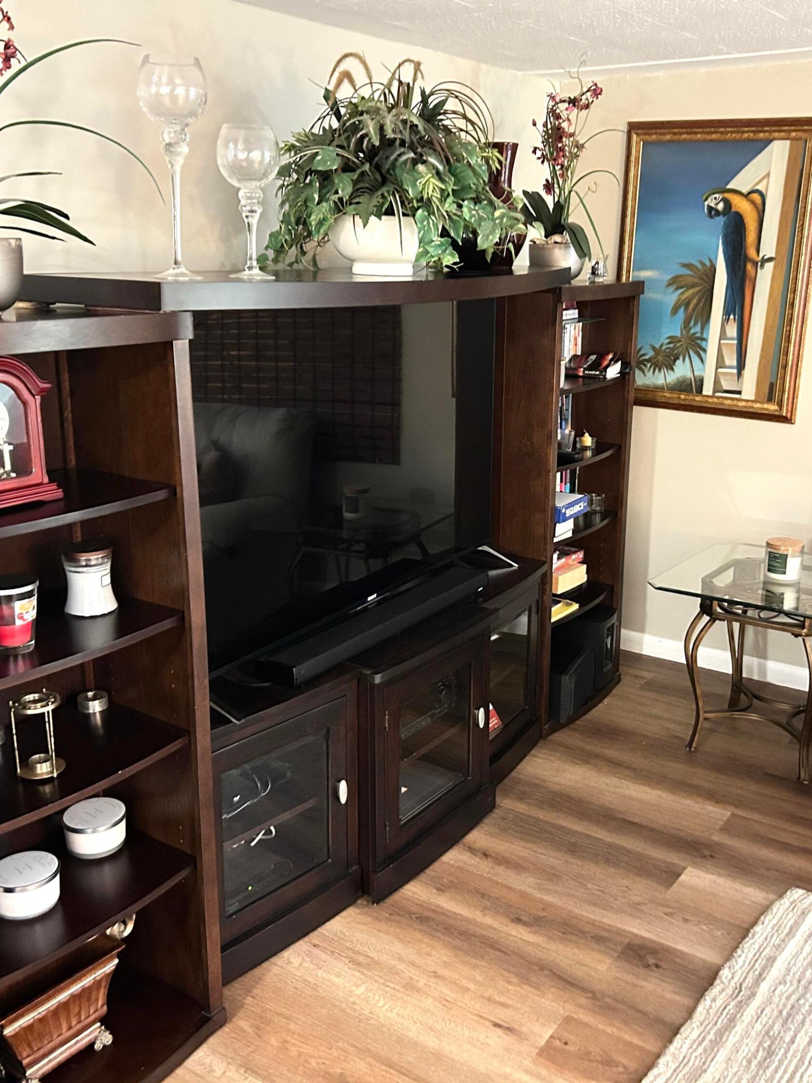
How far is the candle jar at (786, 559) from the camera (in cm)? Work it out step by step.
Opposite edges: (784, 536), (784, 583)
Physical size ≈ 15.0 cm
Size in the image = 583 - 536 = 47 px
Focal length ≈ 1080 px
Distance from the camera = focal length * physical size / size in the image = 1080 * 15.0 / 47 = 344.7 cm
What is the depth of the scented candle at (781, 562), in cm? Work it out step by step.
Opposite edges: (784, 536), (784, 583)
Physical size ≈ 14.9 cm
Size in the image = 583 - 536 = 47 px
Distance from the camera = focal length * physical size / size in the image = 1080 * 14.9 / 47 = 342.4 cm
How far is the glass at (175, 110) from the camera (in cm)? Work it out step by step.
Opposite edges: (170, 56), (170, 280)
Physical size ≈ 42.6 cm
Size in the image = 280 - 56 = 224 px
Distance from the camera = focal length * physical size / size in the image = 1080 * 42.6 / 224 = 205.4 cm
